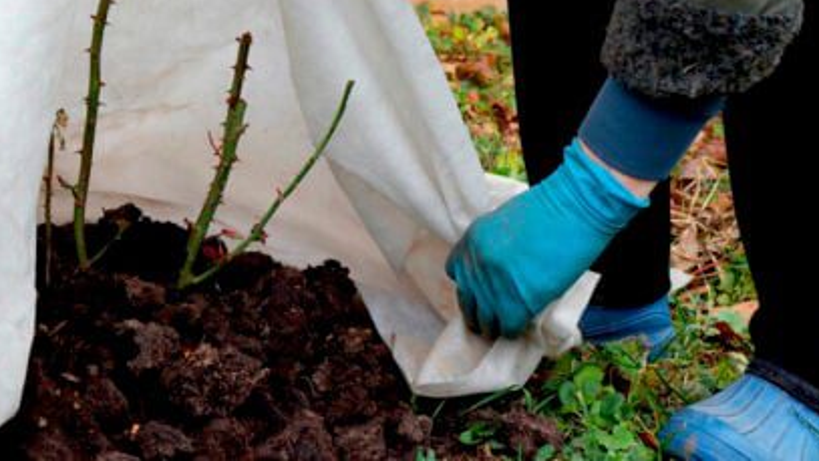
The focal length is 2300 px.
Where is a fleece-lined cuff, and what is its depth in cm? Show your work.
Pixel: (691, 45)
Edge pixels: (606, 39), (783, 49)
Span in the image = sqrt((783 - 606)^2 + (49 - 39)^2) = 177 px
Physical span: about 14.9 cm
Depth = focal length * physical span / span in the image = 2300 * 14.9 / 177 = 193.6 cm
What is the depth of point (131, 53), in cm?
216.8
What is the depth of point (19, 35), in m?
1.879
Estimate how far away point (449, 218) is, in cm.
211.4
